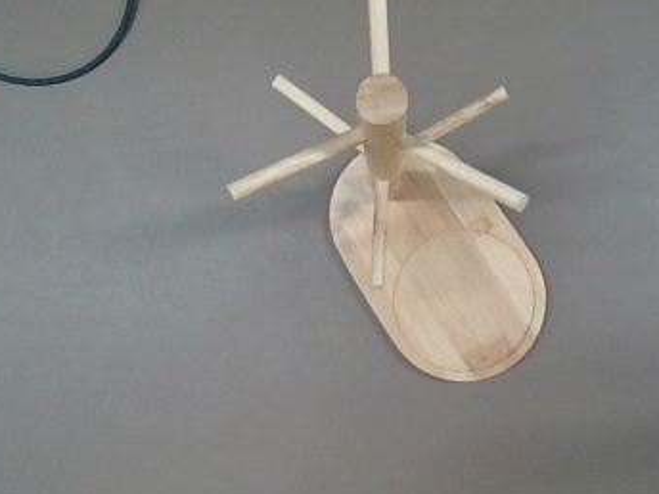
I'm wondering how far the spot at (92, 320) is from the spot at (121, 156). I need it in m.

0.144 meters.

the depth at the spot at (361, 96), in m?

0.357 meters.

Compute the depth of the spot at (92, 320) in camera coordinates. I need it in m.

0.653 meters.

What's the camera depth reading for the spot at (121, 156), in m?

0.661 meters.

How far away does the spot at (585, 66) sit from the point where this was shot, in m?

0.636 meters.

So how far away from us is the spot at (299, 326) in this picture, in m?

0.639 meters.

